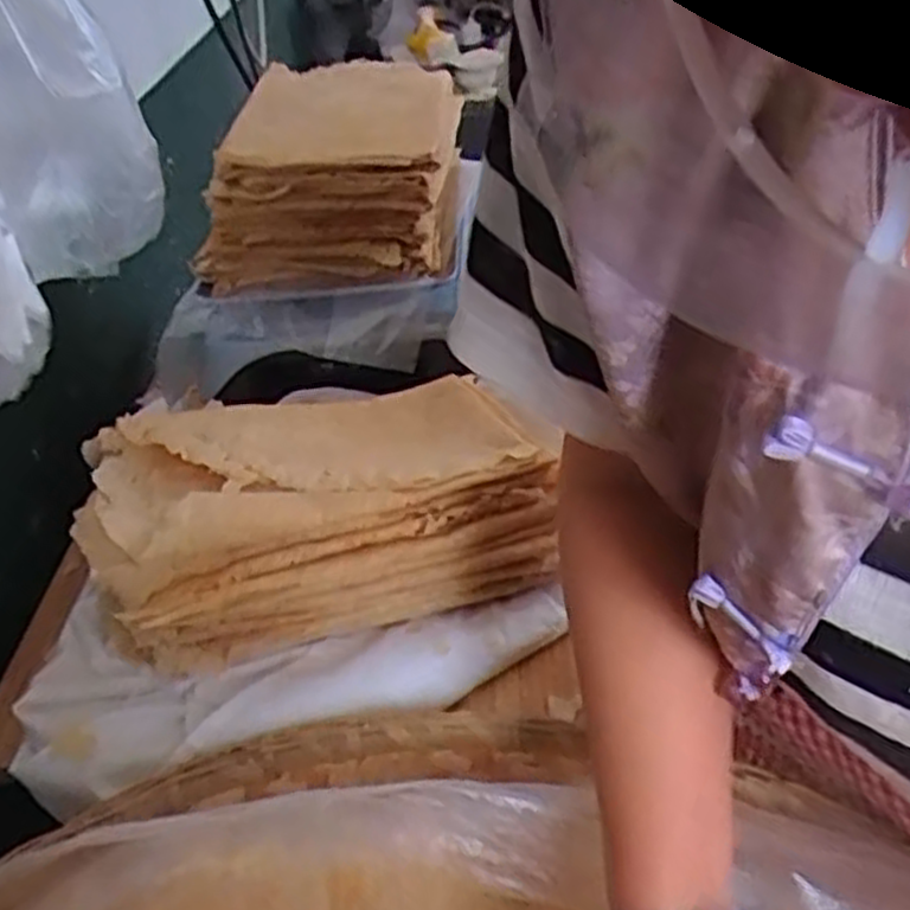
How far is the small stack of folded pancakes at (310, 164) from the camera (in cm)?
88.4
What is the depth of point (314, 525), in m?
0.602
